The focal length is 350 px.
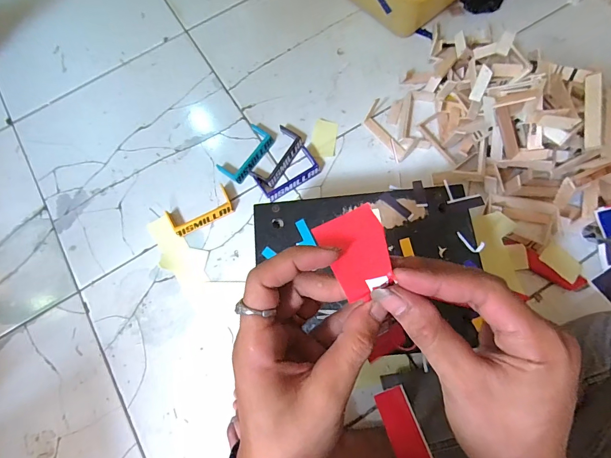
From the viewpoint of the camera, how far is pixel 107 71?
718 millimetres

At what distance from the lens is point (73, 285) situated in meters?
0.591

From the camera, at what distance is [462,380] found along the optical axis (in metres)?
0.186

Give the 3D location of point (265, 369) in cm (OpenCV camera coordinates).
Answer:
(-2.1, 7.5, 18.9)

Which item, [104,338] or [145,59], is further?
[145,59]

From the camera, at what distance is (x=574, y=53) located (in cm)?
65.5

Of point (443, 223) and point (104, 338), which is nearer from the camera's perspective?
point (443, 223)

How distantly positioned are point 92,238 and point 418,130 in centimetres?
60.3

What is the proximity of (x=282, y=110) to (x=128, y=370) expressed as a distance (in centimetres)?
50.9

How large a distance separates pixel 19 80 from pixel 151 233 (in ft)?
1.518

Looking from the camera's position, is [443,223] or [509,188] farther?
[509,188]

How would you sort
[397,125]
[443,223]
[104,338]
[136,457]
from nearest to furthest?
1. [443,223]
2. [136,457]
3. [104,338]
4. [397,125]

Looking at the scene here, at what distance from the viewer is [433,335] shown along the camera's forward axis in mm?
189

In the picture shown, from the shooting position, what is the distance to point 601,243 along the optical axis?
528 millimetres

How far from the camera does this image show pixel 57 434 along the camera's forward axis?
52.1 centimetres

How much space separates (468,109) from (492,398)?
1.705ft

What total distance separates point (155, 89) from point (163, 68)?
0.052 meters

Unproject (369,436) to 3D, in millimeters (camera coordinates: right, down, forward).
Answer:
(85, 274, 467)

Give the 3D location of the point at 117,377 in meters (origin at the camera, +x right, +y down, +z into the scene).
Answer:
(-0.287, 0.228, 0.540)

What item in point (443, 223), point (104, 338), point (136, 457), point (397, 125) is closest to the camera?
point (443, 223)

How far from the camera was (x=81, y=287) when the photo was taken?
588mm

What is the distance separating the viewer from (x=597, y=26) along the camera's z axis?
665 mm

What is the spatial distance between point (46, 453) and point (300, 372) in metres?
0.549
